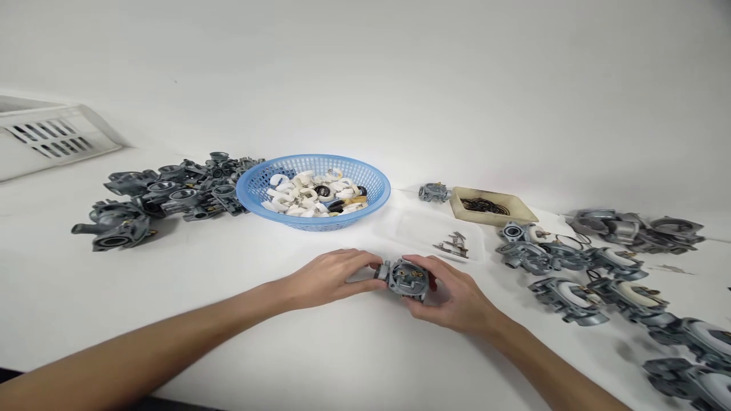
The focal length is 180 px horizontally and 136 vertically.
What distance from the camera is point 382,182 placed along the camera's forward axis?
0.375 meters

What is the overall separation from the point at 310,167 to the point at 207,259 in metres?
0.314

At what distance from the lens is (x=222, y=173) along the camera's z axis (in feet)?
1.465

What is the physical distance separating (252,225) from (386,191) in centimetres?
27.9

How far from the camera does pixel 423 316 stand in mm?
207

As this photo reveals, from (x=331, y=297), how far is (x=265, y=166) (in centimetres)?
34.3

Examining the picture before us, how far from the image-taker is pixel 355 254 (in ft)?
0.818

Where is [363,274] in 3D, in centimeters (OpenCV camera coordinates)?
(-0.2, 15.4, 29.4)

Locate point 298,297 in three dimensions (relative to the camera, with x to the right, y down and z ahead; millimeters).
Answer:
(-79, 146, 211)

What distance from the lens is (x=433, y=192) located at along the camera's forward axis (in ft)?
1.486

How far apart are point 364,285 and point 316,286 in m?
0.061

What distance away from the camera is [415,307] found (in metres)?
0.212

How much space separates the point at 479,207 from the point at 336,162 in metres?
0.409

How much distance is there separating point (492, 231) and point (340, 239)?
14.15 inches

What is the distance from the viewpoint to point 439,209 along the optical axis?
46.5 cm

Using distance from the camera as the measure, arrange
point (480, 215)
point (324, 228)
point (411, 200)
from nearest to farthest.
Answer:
point (324, 228), point (480, 215), point (411, 200)

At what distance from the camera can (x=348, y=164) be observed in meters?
0.447

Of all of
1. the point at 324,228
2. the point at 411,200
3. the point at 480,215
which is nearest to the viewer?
the point at 324,228

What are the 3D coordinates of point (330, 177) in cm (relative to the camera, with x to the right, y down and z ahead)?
(-8.8, -9.5, 46.5)

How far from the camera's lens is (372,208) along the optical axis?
0.299 metres

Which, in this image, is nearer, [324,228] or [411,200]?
[324,228]

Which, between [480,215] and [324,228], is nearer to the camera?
[324,228]
